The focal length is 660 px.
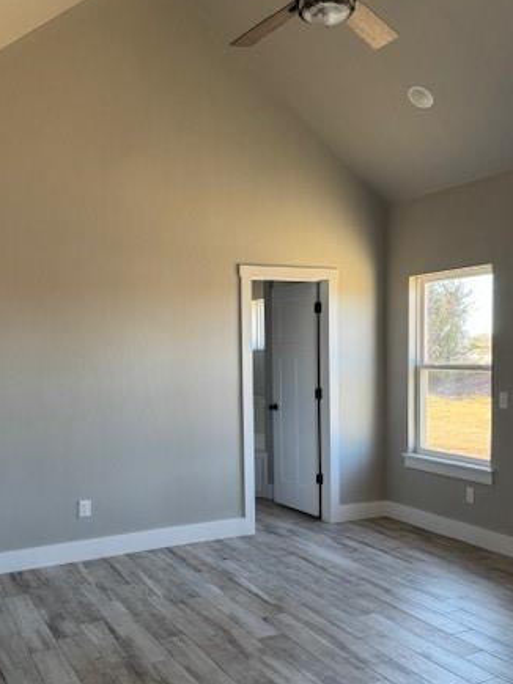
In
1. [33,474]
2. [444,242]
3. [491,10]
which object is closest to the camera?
[491,10]

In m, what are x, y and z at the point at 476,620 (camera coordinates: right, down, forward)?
(1.26, 1.60, 3.72)

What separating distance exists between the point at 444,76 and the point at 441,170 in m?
1.00

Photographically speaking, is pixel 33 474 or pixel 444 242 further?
pixel 444 242

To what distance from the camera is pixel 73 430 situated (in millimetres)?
4784

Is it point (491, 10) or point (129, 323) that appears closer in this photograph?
point (491, 10)

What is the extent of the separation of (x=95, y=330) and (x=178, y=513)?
158cm

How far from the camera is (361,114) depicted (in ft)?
17.1

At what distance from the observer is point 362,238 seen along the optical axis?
6013mm

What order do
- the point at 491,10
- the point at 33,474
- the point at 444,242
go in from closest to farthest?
the point at 491,10, the point at 33,474, the point at 444,242

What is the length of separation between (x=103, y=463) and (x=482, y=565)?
113 inches

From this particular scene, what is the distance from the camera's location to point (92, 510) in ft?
15.9

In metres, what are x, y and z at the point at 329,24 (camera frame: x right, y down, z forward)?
(0.30, -1.31, 2.83)

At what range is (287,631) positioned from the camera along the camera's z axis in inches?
141

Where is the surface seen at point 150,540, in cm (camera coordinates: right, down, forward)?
(-83, 154, 503)

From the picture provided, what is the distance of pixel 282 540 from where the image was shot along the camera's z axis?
5320mm

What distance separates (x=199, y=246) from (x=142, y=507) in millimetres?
2097

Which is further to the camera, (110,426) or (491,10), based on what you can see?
(110,426)

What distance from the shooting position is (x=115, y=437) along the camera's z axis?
493 cm

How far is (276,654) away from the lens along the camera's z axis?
329 cm

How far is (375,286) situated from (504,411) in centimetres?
173

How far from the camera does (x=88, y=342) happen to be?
4.85m

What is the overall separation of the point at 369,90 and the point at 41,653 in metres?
4.25
